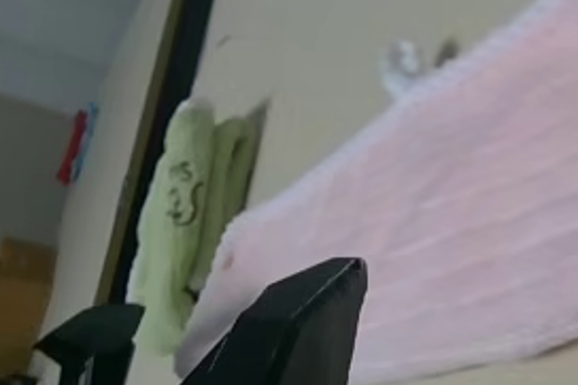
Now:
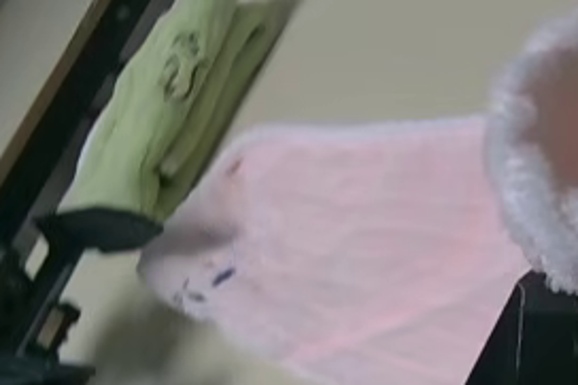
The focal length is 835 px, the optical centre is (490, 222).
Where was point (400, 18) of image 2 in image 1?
[336, 82]
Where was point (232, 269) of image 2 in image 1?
hidden
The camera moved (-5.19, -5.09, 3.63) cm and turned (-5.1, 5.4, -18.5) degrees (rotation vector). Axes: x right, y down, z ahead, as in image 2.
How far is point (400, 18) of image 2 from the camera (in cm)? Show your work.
Same point in image 1: (336, 82)
Lens distortion: small
Without the rotation = (336, 82) rotated by (5.1, -5.4, 18.5) degrees = (317, -55)
Parallax in x = 317 - 400 = -83 px
Pixels from centre = 317 - 490 = -173 px
Depth = (focal length * move right - pixels from centre * move ahead) / parallax = (835 * (-5.19) - (-173) * 3.63) / (-83) = (-4333.65 - (-627.99)) / (-83) = -3705.66 / (-83) = 44.6 cm
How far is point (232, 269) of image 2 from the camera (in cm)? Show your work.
Same point in image 1: hidden, so can't triangulate
Depth by eye ≈ 41.6 cm
